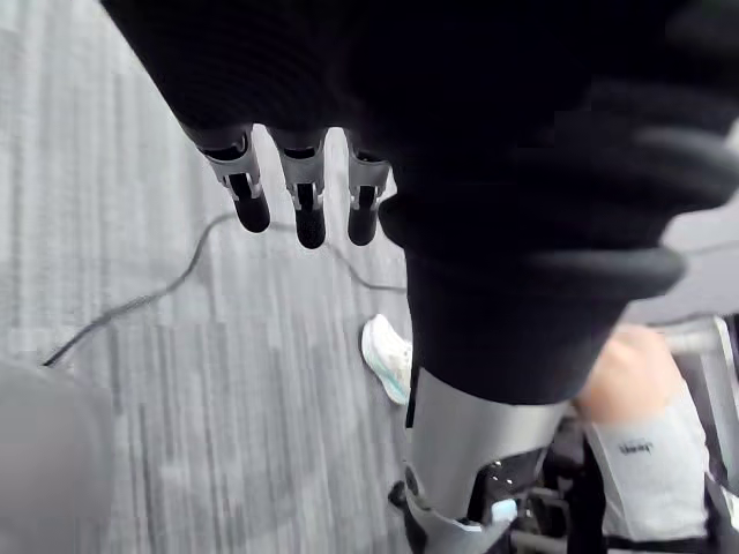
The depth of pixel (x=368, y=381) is 35.0 in.
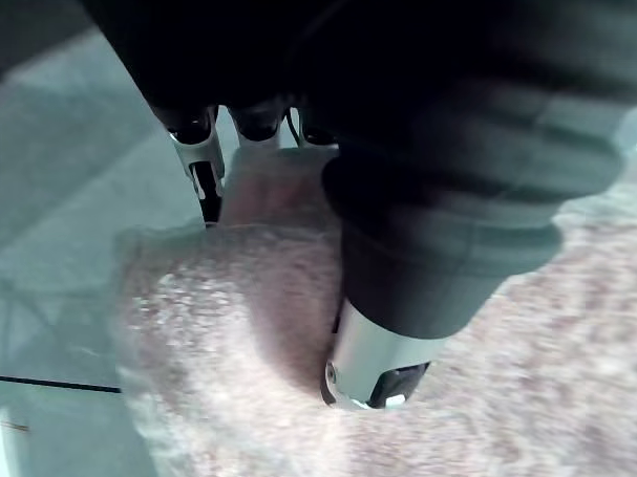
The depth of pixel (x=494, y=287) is 2.6 in.
